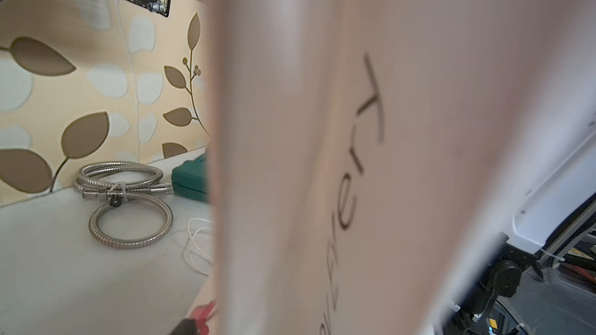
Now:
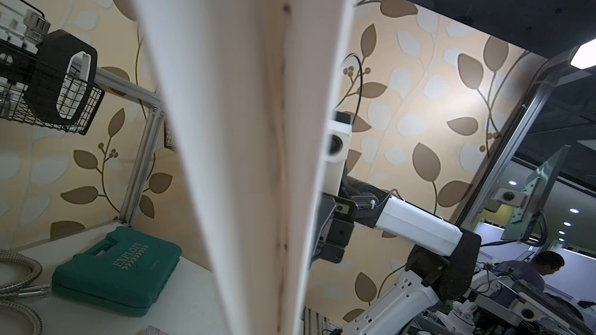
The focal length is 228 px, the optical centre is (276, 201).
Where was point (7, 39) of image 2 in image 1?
out of view
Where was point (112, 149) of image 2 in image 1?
[195, 66]
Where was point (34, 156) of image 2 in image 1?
[135, 73]
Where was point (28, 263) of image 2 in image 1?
[152, 170]
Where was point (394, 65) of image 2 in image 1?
out of view
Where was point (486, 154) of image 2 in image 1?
out of view
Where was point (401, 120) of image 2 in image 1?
out of view
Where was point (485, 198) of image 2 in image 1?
out of view
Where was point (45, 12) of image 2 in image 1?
out of view
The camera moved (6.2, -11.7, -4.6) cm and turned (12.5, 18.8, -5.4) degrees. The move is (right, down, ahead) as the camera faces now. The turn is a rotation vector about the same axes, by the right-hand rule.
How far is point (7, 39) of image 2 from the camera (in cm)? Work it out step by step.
Match in image 1: out of view, so can't triangulate
Depth by eye: about 27.6 cm
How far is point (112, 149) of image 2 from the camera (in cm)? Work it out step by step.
Match in image 1: (195, 66)
Lens distortion: small, but non-square pixels can throw off triangulation
Depth by eye: about 67.7 cm
